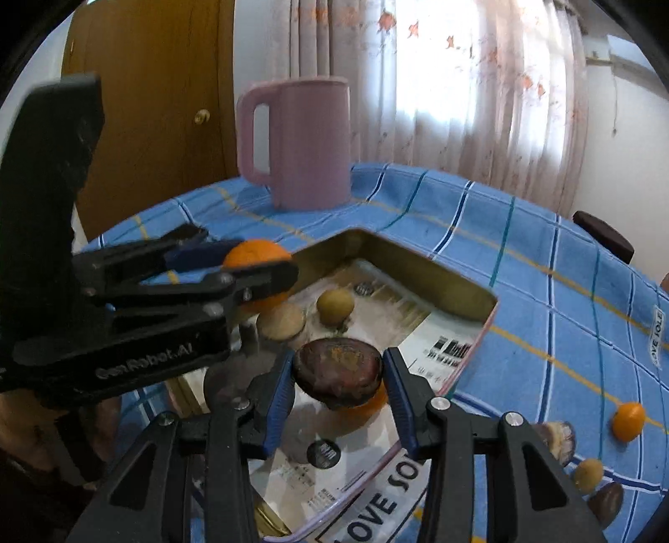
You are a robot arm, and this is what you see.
- How wide is the dark brown fruit near x=338, y=372, so I know how far to open the claw?
A) 4 centimetres
B) 6 centimetres
- A) 4 centimetres
- Determine the distance from the small orange near x=251, y=251 to the dark brown fruit near x=338, y=372.
A) 8 centimetres
B) 2 centimetres
C) 4 centimetres
- A) 8 centimetres
